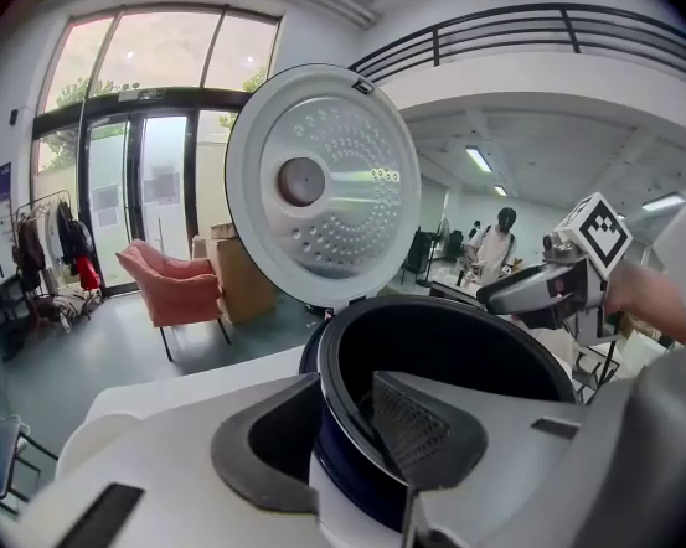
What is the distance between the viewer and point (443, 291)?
1.930m

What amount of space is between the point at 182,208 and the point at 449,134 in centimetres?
426.5

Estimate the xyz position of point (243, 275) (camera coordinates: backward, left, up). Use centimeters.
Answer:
(-160.9, 90.9, -1.2)

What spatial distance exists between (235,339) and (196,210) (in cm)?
195.3

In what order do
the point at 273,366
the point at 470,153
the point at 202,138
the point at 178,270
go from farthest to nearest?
1. the point at 470,153
2. the point at 202,138
3. the point at 178,270
4. the point at 273,366

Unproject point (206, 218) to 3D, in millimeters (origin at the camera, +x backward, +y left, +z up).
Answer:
(-2287, 1929, 797)

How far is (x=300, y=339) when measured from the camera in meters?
1.581

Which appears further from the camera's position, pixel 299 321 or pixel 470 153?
pixel 470 153

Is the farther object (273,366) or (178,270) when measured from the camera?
(178,270)

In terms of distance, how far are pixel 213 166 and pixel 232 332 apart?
2.266 m

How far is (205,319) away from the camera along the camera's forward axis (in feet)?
4.120

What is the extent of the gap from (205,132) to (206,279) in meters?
2.309

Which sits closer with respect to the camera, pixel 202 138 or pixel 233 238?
pixel 233 238

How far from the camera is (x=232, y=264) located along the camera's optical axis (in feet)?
4.921

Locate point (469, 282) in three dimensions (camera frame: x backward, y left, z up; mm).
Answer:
(-1766, -1348, -77)

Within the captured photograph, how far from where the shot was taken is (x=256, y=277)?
5.650ft

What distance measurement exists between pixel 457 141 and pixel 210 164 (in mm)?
4030

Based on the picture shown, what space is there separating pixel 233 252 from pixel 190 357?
36.91 inches

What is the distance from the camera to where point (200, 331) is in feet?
4.800

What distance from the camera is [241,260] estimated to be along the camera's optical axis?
5.102 ft

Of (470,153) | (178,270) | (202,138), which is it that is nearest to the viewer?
(178,270)

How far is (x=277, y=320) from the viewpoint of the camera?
70.70 inches

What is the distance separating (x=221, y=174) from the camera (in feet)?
7.315
